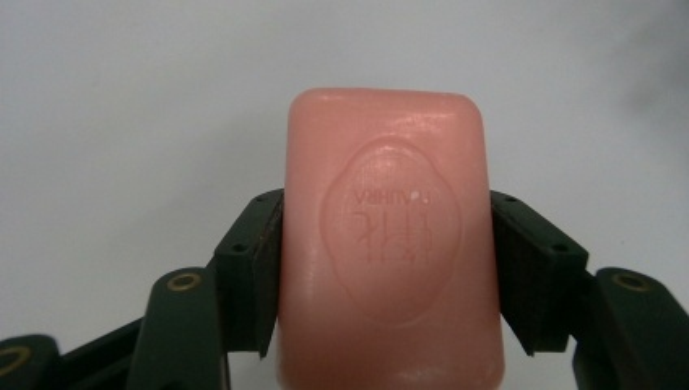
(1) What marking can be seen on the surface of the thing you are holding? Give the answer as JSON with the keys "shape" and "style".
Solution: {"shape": "rounded outline with lettering inside", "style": "pressed into the surface"}
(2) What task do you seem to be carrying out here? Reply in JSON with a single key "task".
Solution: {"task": "gripping a pink bar that looks like soap between two dark jaws"}
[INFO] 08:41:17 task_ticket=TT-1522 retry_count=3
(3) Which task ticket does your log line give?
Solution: TT-1522
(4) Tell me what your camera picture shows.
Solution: A pink bar with rounded corners, which looks like soap, sits between my two dark gripper jaws against a plain pale background.
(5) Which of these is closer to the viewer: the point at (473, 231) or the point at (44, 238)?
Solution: point at (473, 231)
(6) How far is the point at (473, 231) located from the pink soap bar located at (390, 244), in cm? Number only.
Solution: 1.9
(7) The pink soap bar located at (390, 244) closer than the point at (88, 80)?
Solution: Yes.
